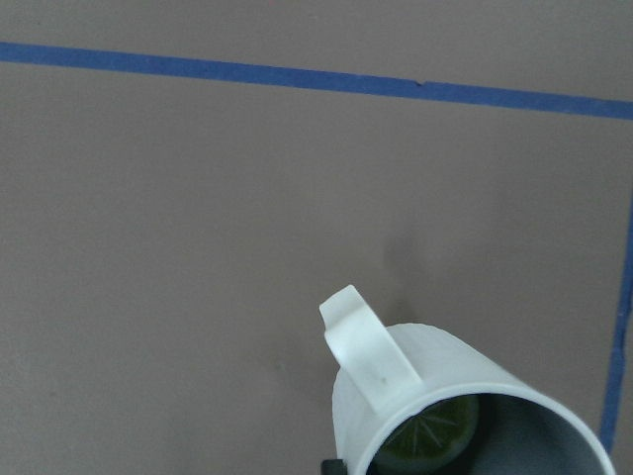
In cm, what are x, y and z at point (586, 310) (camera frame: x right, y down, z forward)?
(15.4, 4.0, 26.3)

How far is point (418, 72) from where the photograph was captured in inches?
9.85

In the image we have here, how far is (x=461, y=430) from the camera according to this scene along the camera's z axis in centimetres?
21.9

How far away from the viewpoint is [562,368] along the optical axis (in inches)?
10.40

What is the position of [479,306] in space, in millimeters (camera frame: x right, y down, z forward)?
(92, 37, 260)

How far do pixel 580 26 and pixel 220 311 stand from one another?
25.3cm

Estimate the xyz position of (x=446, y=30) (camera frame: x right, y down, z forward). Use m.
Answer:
(0.070, -0.114, 0.249)

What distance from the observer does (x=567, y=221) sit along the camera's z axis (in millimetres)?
259

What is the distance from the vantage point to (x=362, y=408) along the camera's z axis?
16.6cm

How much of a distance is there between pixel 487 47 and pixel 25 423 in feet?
1.07

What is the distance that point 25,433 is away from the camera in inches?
9.94

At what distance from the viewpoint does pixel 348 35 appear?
247 millimetres

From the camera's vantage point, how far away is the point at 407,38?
0.815 feet

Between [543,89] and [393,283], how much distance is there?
136 mm

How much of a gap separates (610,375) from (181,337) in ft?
0.81

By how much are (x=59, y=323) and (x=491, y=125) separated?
0.852 ft

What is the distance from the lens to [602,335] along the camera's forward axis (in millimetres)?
264

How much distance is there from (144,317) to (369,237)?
0.13 meters
